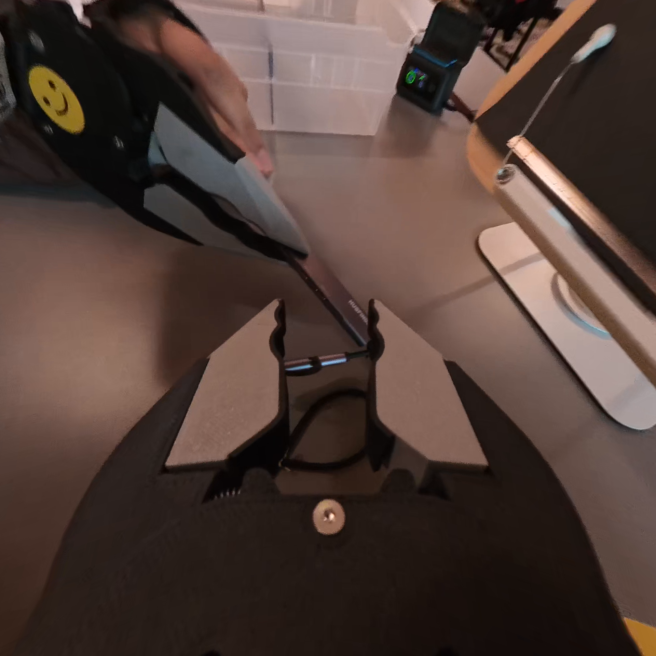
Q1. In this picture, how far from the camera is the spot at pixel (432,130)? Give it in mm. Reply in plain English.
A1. Seen from the camera, the spot at pixel (432,130) lies at a depth of 390 mm.

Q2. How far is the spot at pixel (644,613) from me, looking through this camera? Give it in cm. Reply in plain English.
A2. In camera coordinates, the spot at pixel (644,613) has a depth of 17.4 cm.

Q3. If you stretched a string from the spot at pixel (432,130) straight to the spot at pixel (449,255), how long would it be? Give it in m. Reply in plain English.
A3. The vector from the spot at pixel (432,130) to the spot at pixel (449,255) has a length of 0.230 m.

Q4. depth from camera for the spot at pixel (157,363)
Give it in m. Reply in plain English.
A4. The distance from the camera to the spot at pixel (157,363) is 0.197 m.

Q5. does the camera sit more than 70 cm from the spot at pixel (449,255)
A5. no

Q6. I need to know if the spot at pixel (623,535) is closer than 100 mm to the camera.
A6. no

